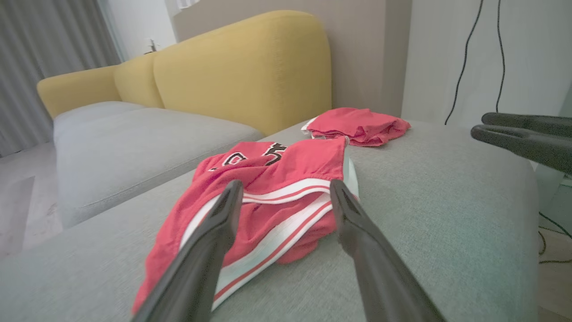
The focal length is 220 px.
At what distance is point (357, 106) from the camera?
2.826ft

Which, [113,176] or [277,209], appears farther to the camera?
[113,176]

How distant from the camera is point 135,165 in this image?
539mm

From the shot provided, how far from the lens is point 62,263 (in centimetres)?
23.3

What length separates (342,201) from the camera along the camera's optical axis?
91mm

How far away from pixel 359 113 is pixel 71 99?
2.769 meters

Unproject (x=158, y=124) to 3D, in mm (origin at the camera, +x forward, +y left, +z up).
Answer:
(840, 499, 181)

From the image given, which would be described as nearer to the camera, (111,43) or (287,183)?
(287,183)

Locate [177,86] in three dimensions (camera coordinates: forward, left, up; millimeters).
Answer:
(1180, 595, 460)

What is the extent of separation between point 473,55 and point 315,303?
1014mm

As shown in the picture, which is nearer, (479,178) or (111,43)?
(479,178)

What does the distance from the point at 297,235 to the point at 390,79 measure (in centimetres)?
83.4

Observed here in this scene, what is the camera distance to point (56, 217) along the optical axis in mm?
1036

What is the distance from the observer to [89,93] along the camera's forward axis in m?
2.074

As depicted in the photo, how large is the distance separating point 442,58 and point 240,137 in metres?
0.824

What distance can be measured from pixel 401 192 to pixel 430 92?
32.78 inches

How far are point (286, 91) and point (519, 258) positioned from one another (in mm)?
652

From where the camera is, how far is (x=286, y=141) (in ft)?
1.547

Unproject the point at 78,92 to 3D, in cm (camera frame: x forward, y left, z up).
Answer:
(202.3, 202.1, 75.9)

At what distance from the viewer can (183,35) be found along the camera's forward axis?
1.533m

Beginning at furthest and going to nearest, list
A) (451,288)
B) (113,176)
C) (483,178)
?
(113,176)
(483,178)
(451,288)

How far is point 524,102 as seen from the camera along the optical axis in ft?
2.320

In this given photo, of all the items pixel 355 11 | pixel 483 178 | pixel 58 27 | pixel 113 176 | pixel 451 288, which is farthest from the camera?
pixel 58 27
